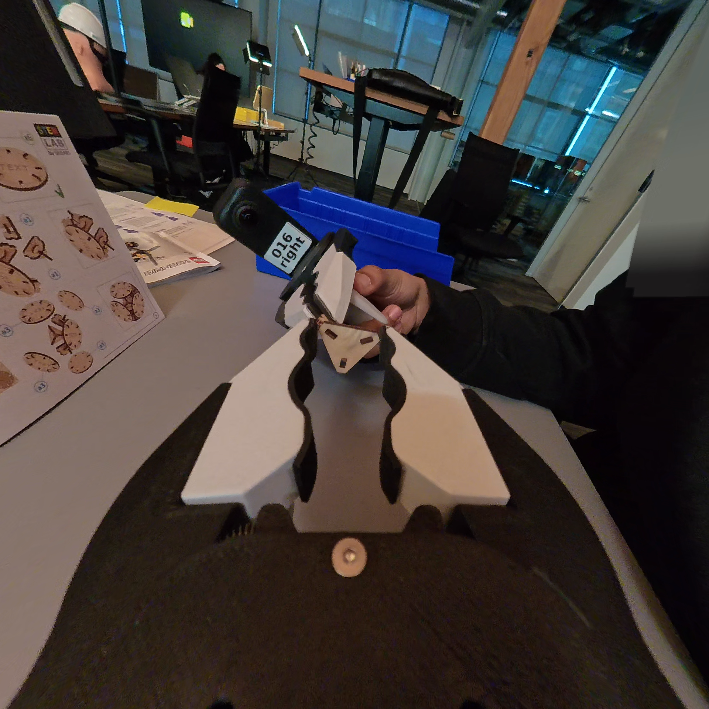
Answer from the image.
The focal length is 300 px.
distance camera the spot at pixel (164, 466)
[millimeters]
69 mm, roughly.
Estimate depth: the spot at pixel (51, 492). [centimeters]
17.0 cm or so.
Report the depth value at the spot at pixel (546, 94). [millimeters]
Roughly 4557 mm from the viewpoint.
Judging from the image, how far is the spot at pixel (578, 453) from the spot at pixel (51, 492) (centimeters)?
Looks like 43.5 cm.
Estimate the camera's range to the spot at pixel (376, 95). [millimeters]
It's about 1288 mm away.
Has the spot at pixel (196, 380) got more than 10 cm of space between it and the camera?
yep
